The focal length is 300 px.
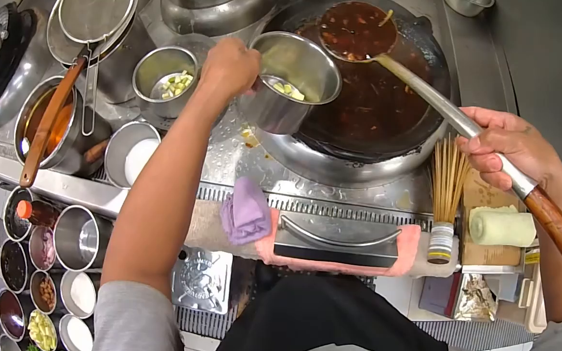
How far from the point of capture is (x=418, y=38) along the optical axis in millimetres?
628

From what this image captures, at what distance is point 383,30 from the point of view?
426 millimetres

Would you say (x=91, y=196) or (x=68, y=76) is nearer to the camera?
(x=68, y=76)

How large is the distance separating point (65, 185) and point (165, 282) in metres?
0.566

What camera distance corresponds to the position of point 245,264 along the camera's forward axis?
1256 millimetres

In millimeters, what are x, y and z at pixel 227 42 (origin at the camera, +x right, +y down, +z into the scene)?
(-74, -177, 362)

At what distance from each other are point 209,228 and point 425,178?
52.6cm

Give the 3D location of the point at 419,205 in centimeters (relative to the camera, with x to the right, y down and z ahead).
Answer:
(34.5, 7.7, 68.1)

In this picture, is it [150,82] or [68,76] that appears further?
[150,82]

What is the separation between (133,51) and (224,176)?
1.337 ft

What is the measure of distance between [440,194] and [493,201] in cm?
16.9

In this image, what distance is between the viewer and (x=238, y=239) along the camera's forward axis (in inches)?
22.92

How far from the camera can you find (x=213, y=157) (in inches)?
27.70

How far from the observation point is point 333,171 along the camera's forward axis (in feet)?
2.295

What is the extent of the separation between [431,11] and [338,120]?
0.631 meters

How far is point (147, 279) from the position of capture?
278 mm

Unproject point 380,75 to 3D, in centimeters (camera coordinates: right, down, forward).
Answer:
(21.6, -22.0, 59.9)

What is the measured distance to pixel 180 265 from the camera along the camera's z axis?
3.229 feet

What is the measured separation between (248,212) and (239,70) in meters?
0.282

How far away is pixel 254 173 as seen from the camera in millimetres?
691
